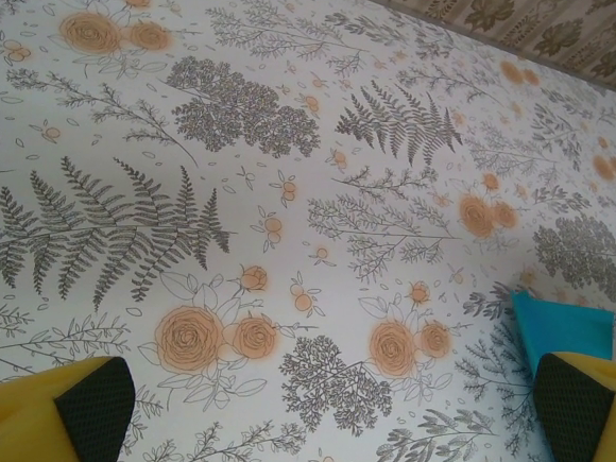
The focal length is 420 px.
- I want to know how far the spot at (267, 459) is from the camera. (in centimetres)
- 24.8 cm
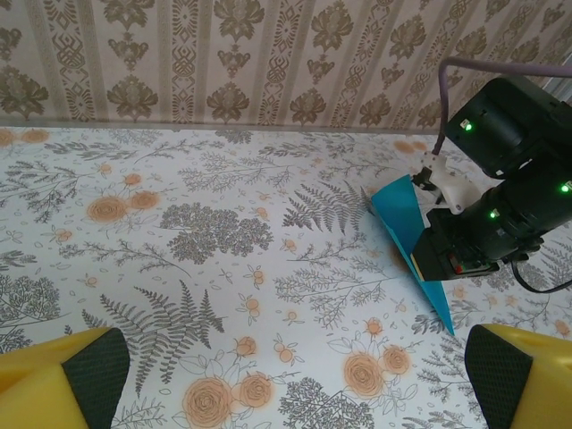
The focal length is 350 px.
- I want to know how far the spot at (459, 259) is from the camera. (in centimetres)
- 33.1 cm
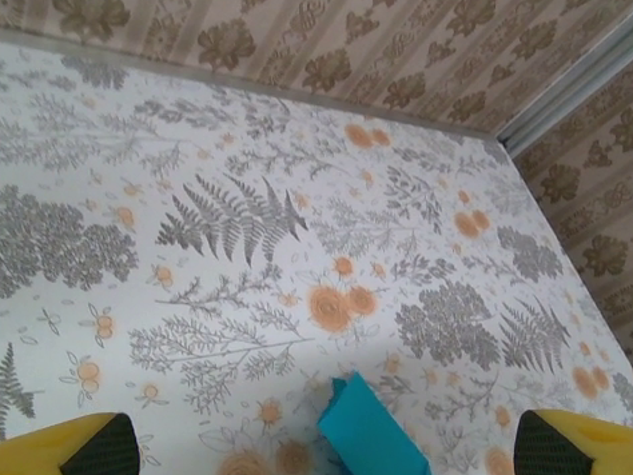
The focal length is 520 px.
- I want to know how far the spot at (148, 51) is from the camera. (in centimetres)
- 55.0 cm
